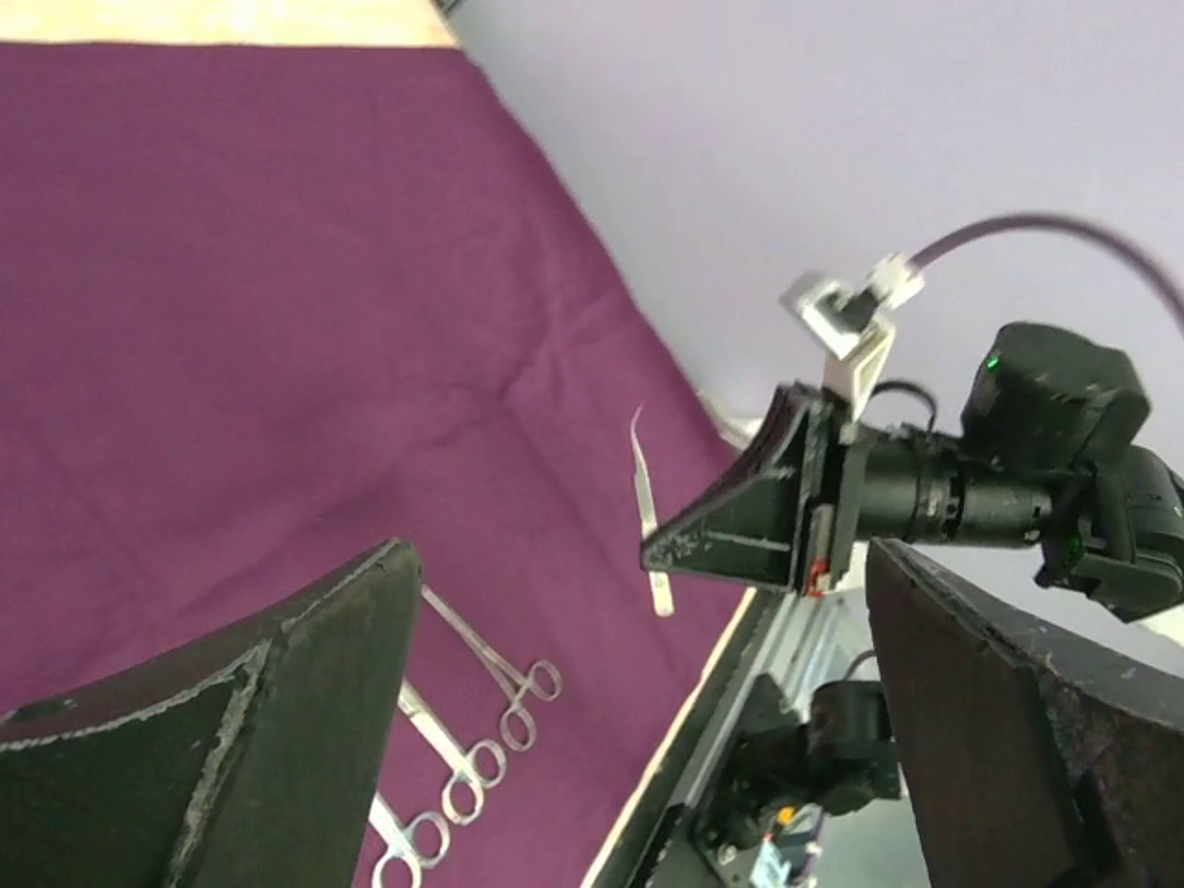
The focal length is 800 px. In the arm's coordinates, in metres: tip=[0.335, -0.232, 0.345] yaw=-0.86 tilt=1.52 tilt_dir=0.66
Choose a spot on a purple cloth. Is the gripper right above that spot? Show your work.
Purple cloth: at (246, 337)
Spot straight below the gripper: (85, 811)
Error right in the image ≈ -0.011 m (as if seen from straight overhead; perspective puts the point's pixel right of the landing spot)
Error up in the image ≈ 0.265 m
Image right, in the arm's axes = (cos(yaw), sin(yaw)) = (cos(-0.86), sin(-0.86)) = (0.652, -0.758)
Image up, in the arm's axes = (-sin(yaw), cos(yaw)) = (0.758, 0.652)
Move = error right · image right + error up · image up = -0.011 · (0.652, -0.758) + 0.265 · (0.758, 0.652) = (0.194, 0.181) m
New position = tip + move = (0.335, -0.232) + (0.194, 0.181) = (0.529, -0.051) m
Distance to move = √(0.194² + 0.181²) = 0.265 m
Lined up (within 0.02 m)? 0.265 ≥ 0.02, so no
